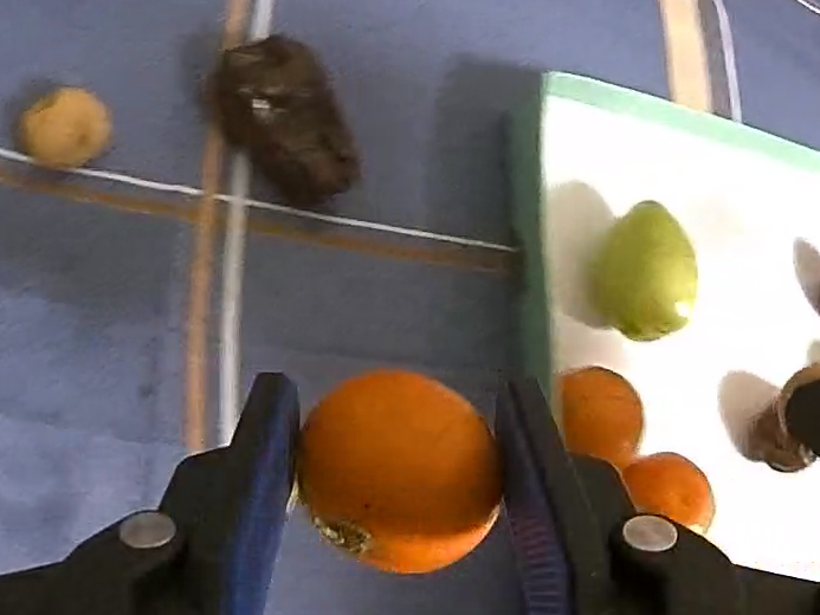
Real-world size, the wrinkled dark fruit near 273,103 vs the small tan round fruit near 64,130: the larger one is the wrinkled dark fruit.
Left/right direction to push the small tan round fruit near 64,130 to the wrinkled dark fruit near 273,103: right.
